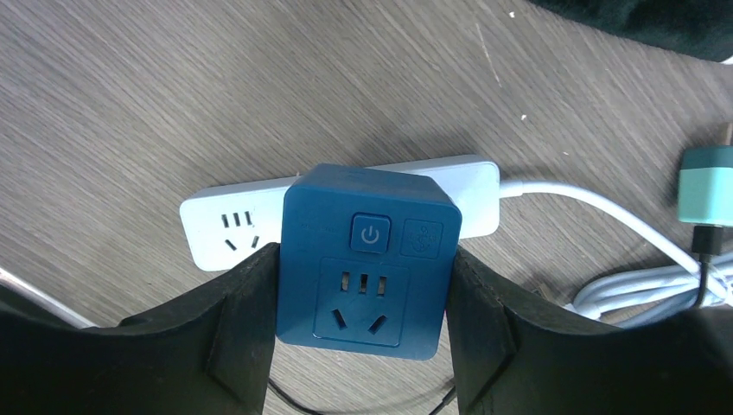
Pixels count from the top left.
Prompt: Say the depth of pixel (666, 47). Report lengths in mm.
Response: 202 mm

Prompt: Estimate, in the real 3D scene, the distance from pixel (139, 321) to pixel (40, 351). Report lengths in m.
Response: 0.035 m

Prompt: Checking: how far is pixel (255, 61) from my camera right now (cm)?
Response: 20.1 cm

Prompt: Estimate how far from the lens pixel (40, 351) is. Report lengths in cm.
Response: 4.2 cm

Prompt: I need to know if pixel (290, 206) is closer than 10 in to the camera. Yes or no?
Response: Yes

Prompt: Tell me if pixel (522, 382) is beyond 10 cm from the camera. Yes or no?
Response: No

